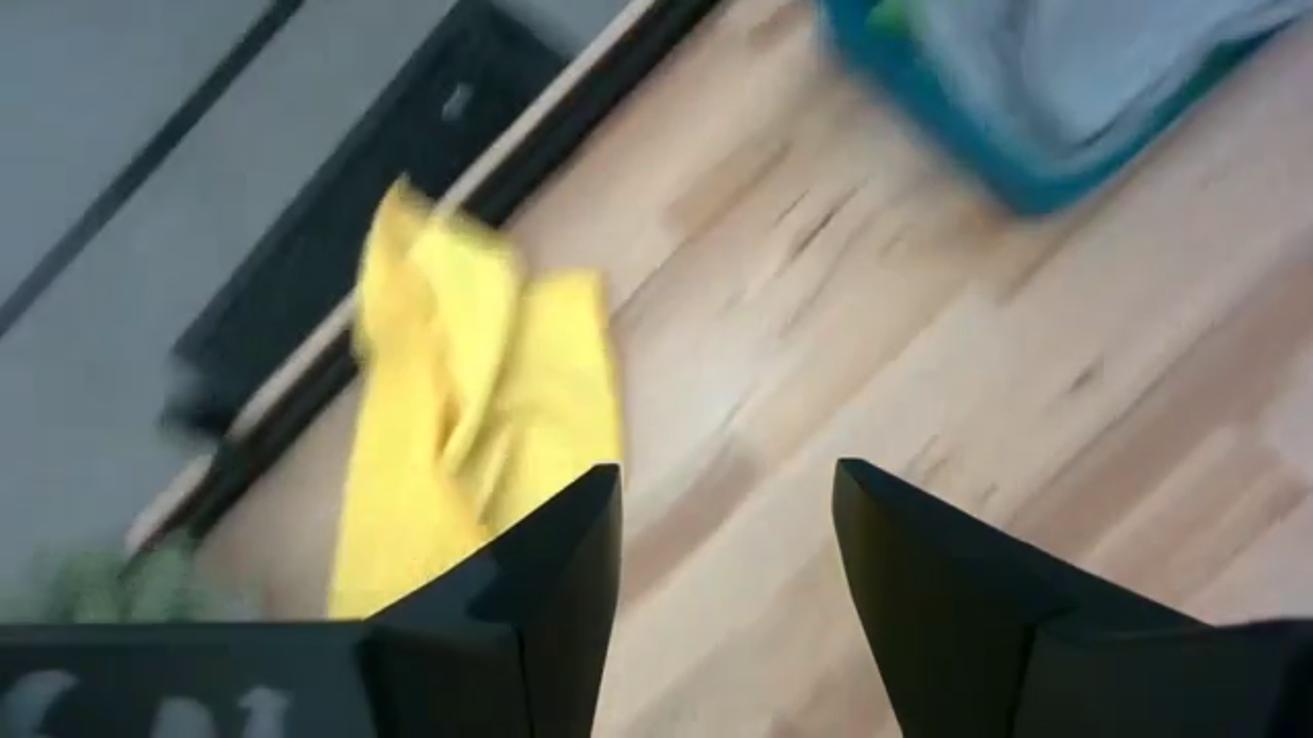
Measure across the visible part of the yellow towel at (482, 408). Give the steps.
True size ≈ 15.9 cm
Opposite edges: (362, 398), (622, 420)
Size in the image = √((622 − 362)² + (420 − 398)²) = 261 px
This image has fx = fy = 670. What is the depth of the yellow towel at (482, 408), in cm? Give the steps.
Depth = focal length × true size ÷ size in the image = 670 × 15.9 ÷ 261 = 40.8 cm
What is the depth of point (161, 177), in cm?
162.1
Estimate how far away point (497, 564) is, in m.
0.070
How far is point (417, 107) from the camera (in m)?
0.754
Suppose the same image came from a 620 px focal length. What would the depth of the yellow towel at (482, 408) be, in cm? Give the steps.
Depth = focal length × true size ÷ size in the image = 620 × 15.9 ÷ 261 = 37.8 cm
